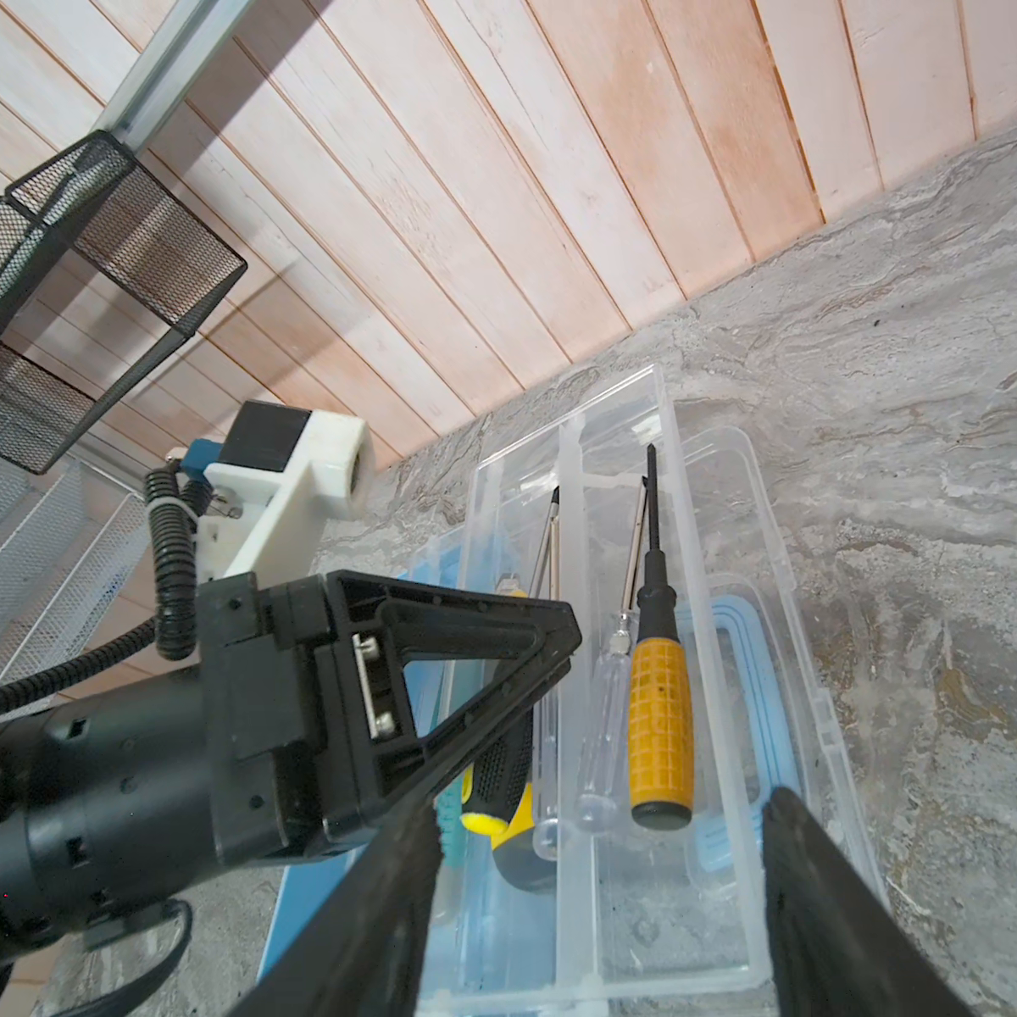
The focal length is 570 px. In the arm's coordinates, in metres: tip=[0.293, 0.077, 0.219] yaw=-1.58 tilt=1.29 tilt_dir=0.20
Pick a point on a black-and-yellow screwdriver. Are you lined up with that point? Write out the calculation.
Black-and-yellow screwdriver: pixel (658, 675)
Where the gripper would land if it went straight down: (889, 957)
Gap right in the picture ≈ -0.025 m
Gap up in the picture ≈ 0.065 m
Picture right, in the arm's axes = (cos(yaw), sin(yaw)) = (cos(-1.58), sin(-1.58)) = (-0.009, -1.000)
Picture up, in the arm's axes = (-sin(yaw), cos(yaw)) = (1.000, -0.009)
Move = gap right × picture right + gap up × picture up = -0.025 × (-0.009, -1.000) + 0.065 × (1.000, -0.009) = (0.065, 0.024) m
Target = tip + move = (0.293, 0.077) + (0.065, 0.024) = (0.358, 0.101) m
Length of the move = √(0.065² + 0.024²) = 0.069 m
Lined up (within 0.02 m)? 0.069 ≥ 0.02, so no
